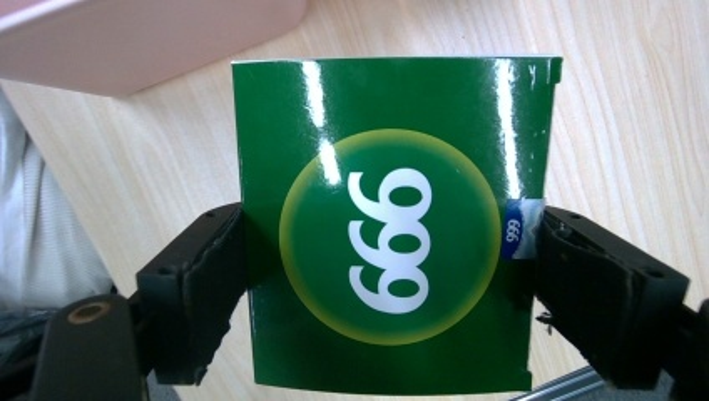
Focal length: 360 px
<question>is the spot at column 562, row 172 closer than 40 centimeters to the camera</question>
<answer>Yes</answer>
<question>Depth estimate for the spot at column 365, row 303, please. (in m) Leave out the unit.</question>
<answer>0.090</answer>
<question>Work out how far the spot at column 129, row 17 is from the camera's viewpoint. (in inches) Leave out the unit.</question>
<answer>5.3</answer>
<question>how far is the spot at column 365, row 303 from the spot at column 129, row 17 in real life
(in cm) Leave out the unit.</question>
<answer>13.5</answer>
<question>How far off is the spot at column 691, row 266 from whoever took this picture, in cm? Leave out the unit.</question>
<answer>28.9</answer>
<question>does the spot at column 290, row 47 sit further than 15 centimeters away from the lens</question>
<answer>Yes</answer>
